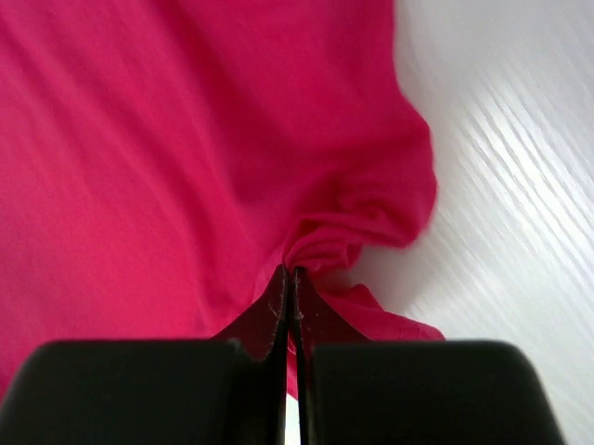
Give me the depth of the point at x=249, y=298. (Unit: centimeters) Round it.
It's 21 cm away.
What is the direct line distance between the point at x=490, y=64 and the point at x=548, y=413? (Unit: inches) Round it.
Somewhere around 6 in.
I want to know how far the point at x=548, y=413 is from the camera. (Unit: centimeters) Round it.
Around 3 cm.
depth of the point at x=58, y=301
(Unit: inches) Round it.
Its depth is about 12 in.
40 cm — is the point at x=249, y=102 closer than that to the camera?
yes
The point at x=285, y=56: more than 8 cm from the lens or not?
yes
